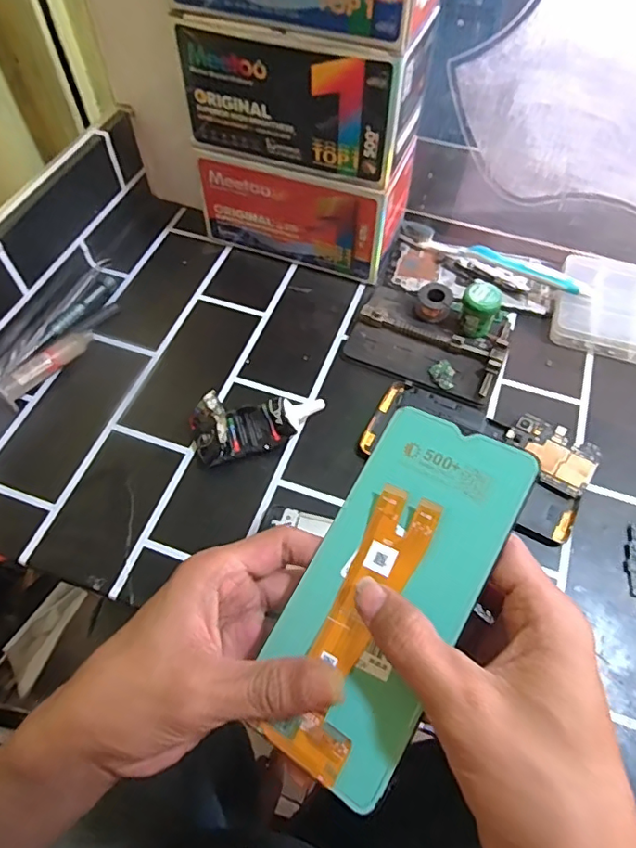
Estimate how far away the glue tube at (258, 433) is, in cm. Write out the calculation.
Opposite edges: (198, 401), (321, 411)
Real span ≈ 9.5 cm
Span in pixels = sqrt((321 - 198)^2 + (411 - 401)^2) = 123 px
Focal length ≈ 540 px
Depth = focal length * real span / span in pixels = 540 * 9.5 / 123 = 41.7 cm
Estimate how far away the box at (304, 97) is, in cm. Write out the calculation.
Opposite edges: (185, 93), (424, 93)
Real span ≈ 18.7 cm
Span in pixels = 424 - 185 = 239 px
Depth = focal length * real span / span in pixels = 540 * 18.7 / 239 = 42.3 cm
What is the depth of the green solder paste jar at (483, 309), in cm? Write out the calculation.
Opposite edges: (478, 279), (478, 338)
Real span ≈ 5.0 cm
Span in pixels = 338 - 279 = 59 px
Depth = focal length * real span / span in pixels = 540 * 5.0 / 59 = 45.8 cm
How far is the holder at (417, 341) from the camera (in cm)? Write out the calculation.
Opposite edges: (359, 310), (503, 364)
Real span ≈ 13.3 cm
Span in pixels = sqrt((503 - 359)^2 + (364 - 310)^2) = 154 px
Depth = focal length * real span / span in pixels = 540 * 13.3 / 154 = 46.6 cm
